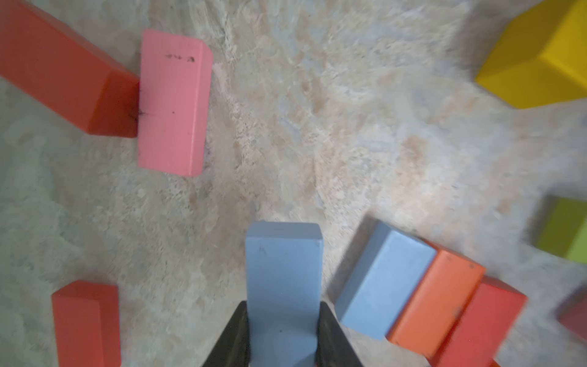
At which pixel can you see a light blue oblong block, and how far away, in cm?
(283, 279), 7.4 cm

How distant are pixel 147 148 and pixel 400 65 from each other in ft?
0.425

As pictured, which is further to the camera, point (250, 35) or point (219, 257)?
point (219, 257)

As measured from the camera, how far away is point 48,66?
82mm

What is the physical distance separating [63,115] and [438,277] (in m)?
0.191

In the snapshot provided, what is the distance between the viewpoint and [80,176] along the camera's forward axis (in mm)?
116

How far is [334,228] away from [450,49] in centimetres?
10.3

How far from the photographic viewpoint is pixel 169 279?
127mm

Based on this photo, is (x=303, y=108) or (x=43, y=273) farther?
(x=43, y=273)

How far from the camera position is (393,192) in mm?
116

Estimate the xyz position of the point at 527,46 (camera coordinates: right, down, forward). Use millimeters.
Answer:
(99, -56, 84)

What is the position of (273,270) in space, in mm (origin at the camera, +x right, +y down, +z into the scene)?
(-4, 26, 74)

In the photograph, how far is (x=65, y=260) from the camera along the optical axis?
0.417 ft

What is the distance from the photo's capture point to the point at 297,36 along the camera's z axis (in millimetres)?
101

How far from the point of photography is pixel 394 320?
11.6cm

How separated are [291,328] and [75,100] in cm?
12.3

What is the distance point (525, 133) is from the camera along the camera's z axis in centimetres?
10.8
